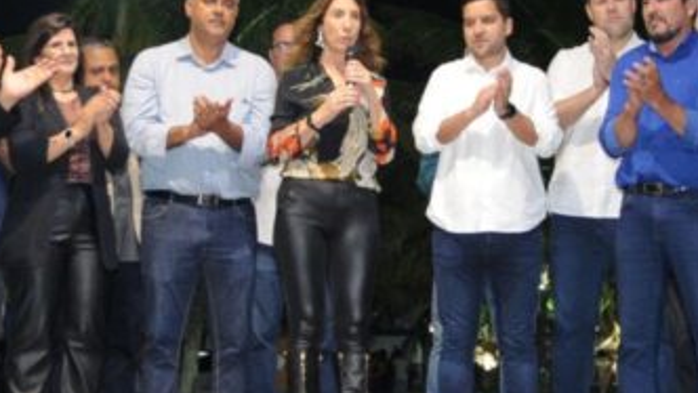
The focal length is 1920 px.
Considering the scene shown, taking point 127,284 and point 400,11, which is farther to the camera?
point 400,11

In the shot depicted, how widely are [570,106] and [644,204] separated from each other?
2.08ft

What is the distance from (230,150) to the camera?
6.79 m

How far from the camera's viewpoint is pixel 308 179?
6652mm

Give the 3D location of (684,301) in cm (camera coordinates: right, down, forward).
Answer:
(111, 35, 633)

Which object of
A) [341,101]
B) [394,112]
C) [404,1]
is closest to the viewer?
[341,101]

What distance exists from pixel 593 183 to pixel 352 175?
0.87 metres

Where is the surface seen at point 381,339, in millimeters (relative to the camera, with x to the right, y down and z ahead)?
(431, 1877, 25366)

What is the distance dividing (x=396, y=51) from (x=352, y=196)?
33.3ft

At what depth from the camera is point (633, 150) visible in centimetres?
632

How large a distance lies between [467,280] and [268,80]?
104cm

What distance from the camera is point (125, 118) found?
6.86 metres

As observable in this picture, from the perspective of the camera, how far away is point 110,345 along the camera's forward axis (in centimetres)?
768

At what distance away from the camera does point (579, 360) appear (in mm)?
6821

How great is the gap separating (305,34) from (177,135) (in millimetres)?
609

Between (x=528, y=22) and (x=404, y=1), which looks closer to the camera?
(x=528, y=22)

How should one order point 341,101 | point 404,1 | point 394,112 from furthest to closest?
point 404,1, point 394,112, point 341,101

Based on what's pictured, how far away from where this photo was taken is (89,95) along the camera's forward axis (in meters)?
7.18

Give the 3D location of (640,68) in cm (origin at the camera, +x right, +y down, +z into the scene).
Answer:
(91, -40, 600)

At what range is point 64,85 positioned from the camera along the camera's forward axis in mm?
6989

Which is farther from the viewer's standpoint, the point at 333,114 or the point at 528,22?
the point at 528,22

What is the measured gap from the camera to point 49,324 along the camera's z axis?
6.81 metres

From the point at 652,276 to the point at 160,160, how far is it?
5.78ft
